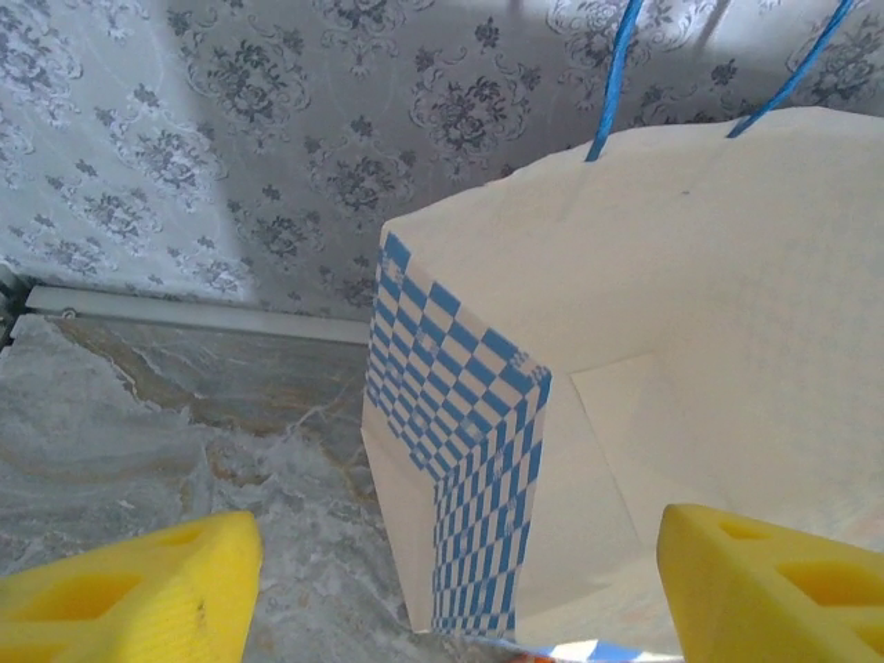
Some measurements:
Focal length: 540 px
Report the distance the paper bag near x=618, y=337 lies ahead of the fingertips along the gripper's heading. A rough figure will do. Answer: 343 millimeters
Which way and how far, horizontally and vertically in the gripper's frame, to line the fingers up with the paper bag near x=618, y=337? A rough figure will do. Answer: right: 137 millimeters, down: 129 millimeters
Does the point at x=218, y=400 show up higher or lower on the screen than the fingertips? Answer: higher
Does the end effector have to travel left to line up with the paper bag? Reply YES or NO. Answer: NO
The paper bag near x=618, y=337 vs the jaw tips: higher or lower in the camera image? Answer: higher
